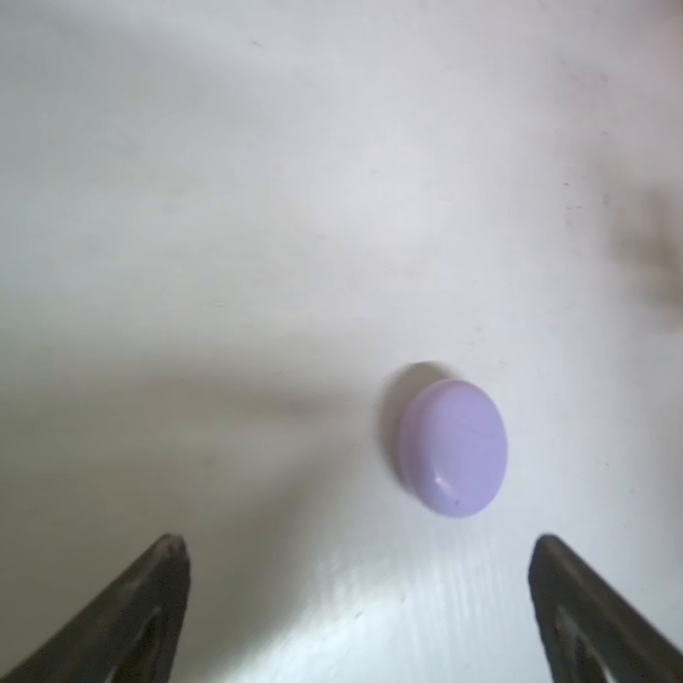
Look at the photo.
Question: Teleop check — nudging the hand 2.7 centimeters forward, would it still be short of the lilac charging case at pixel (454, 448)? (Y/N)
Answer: Y

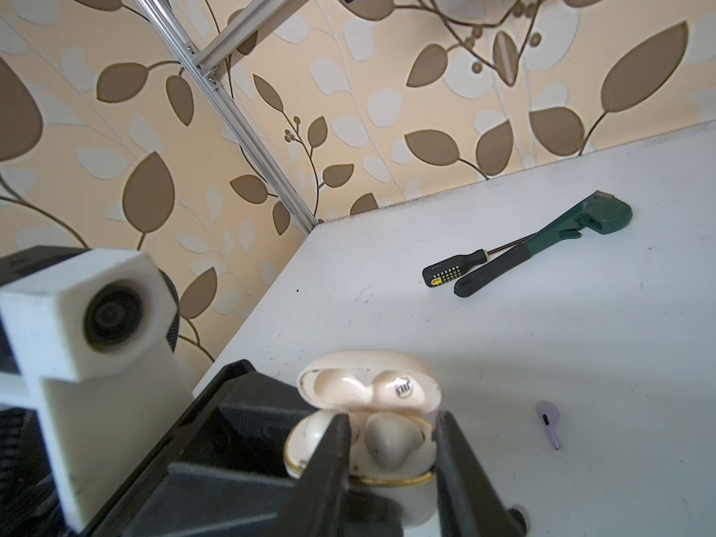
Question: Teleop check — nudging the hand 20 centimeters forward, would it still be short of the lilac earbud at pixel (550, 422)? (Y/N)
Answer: N

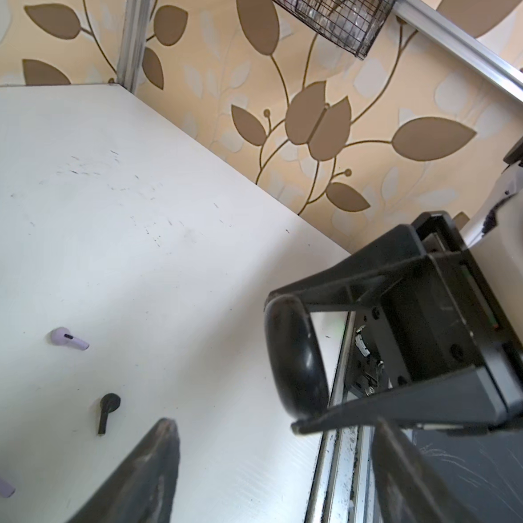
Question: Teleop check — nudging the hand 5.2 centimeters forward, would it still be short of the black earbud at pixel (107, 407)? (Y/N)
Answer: Y

